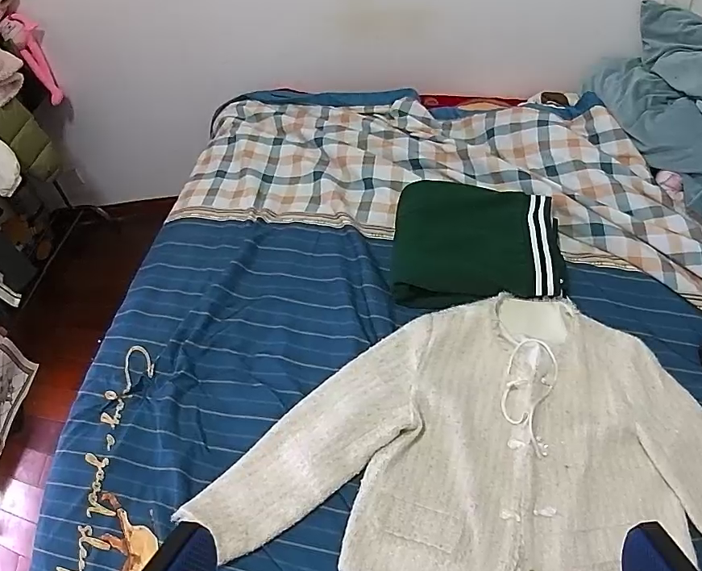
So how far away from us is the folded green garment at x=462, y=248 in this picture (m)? It's 0.824 m away.
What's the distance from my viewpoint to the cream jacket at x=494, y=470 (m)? 0.627 m, roughly.
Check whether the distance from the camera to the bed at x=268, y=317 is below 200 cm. Yes
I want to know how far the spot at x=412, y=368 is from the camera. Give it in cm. Depth: 74.2 cm.
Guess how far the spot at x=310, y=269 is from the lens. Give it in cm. 92.8 cm from the camera.
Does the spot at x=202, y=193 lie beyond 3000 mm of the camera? No
